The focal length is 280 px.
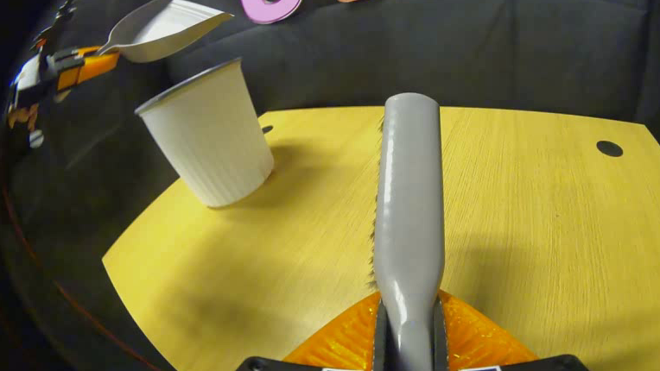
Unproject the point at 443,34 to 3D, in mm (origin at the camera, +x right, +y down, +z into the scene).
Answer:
(204, -351, 468)

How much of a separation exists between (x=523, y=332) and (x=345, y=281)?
0.181 m

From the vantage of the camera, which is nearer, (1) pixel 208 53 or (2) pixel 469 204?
(2) pixel 469 204

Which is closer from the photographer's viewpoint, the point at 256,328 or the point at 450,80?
the point at 256,328

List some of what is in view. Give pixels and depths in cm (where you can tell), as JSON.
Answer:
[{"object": "dustpan", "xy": [161, 29]}, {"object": "yellow wooden tabletop", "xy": [565, 228], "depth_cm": 22.1}, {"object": "cup", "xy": [211, 134], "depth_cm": 40.8}, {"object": "grey broom", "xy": [409, 210], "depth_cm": 12.9}]

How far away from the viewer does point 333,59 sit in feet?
2.100

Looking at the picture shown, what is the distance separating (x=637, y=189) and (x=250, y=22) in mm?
956

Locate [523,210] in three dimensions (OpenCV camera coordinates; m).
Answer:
(0.213, 0.030, 0.263)

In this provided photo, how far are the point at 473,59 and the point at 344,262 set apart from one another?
1.621 feet

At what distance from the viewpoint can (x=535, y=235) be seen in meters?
0.233

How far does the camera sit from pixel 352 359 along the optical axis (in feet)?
0.270

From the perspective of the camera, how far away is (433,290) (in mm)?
110

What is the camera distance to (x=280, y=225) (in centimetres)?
38.5

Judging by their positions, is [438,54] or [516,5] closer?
[516,5]

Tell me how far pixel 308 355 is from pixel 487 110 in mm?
558

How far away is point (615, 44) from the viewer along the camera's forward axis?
0.256m

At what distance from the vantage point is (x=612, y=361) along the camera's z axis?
9.3 centimetres

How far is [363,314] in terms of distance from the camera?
0.115m
